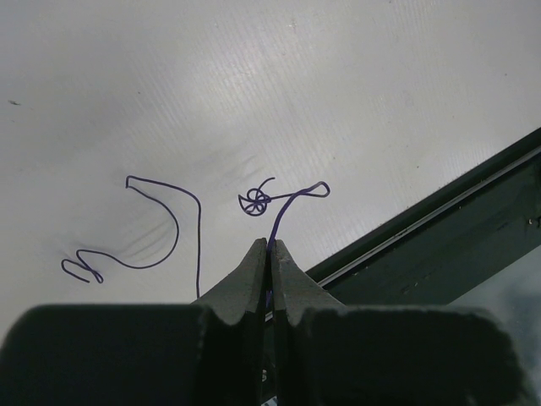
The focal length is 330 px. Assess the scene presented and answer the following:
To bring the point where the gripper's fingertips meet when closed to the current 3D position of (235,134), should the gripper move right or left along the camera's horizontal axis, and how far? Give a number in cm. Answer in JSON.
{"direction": "left", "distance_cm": 3.1}

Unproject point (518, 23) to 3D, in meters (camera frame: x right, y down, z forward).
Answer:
(0.252, -0.189, 0.336)

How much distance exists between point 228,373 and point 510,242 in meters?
0.509

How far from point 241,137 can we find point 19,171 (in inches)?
7.07

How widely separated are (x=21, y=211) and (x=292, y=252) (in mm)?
247

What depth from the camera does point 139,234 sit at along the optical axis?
30.2 cm

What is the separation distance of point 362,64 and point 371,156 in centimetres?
8.9

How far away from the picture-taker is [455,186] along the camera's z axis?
1.271 feet

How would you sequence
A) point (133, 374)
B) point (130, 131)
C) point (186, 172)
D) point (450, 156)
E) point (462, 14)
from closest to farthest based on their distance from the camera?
point (133, 374)
point (130, 131)
point (186, 172)
point (462, 14)
point (450, 156)

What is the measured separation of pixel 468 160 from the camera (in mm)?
379

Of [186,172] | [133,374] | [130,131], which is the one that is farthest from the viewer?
[186,172]

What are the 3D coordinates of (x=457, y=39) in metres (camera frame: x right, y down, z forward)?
(0.183, -0.167, 0.324)

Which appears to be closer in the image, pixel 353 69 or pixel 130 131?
pixel 130 131

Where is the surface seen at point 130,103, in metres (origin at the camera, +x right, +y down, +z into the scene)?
(-0.114, -0.084, 0.264)

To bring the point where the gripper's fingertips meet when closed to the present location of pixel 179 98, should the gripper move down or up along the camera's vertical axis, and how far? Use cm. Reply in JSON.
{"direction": "up", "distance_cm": 10.8}

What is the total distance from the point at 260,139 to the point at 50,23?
0.177 m

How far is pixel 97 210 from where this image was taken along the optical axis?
11.22 inches

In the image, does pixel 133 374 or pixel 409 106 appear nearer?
pixel 133 374

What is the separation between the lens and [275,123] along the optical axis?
0.992ft

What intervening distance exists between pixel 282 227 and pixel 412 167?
157mm

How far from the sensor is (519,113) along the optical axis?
0.376 meters

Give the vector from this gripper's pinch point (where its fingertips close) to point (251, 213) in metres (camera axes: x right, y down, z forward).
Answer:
(-0.019, -0.012, 0.177)

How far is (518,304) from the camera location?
0.492m

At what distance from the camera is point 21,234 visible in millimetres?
275

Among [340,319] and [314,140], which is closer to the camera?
[340,319]

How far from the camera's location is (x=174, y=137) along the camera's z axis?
282 millimetres

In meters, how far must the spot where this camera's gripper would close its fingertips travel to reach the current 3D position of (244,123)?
0.174
